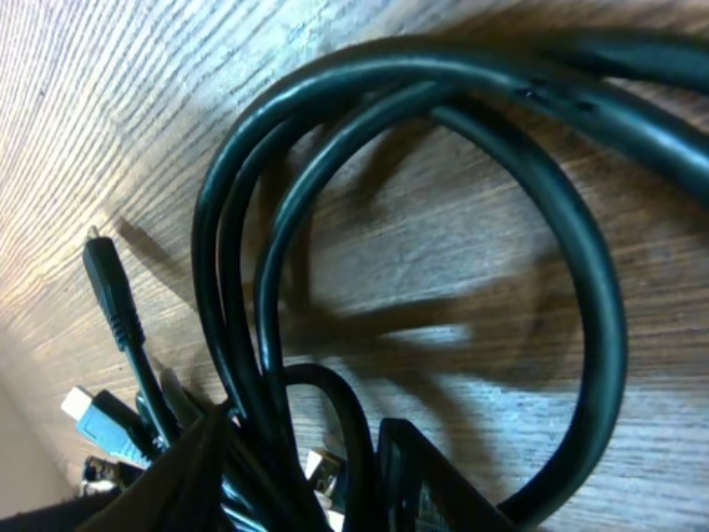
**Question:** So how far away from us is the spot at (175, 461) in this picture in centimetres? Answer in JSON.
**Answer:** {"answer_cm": 6.9}

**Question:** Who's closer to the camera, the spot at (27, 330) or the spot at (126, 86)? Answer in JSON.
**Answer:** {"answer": "spot at (126, 86)"}

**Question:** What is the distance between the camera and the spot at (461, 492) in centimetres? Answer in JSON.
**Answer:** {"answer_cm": 6.6}

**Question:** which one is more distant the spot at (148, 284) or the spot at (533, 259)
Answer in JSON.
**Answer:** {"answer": "spot at (148, 284)"}

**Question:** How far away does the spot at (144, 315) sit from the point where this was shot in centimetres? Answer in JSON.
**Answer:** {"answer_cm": 18.9}

